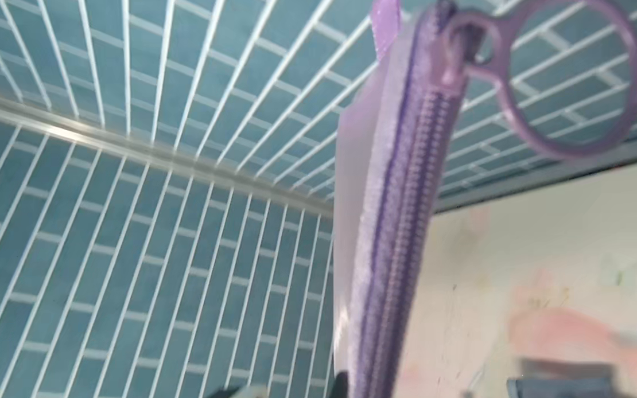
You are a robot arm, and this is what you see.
Input: I'd like the distance from the camera to the spot at pixel (133,23).
Output: 40.3 centimeters
Input: I'd like the distance from the camera to the spot at pixel (28,74).
Output: 55.9 centimeters
Input: I'd like the distance from the camera to the spot at pixel (131,32).
Output: 41.8 centimeters
